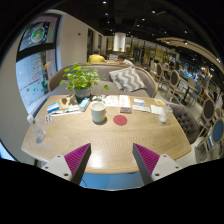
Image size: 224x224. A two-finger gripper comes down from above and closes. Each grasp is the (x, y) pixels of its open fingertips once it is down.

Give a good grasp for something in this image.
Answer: [[90, 114], [106, 113]]

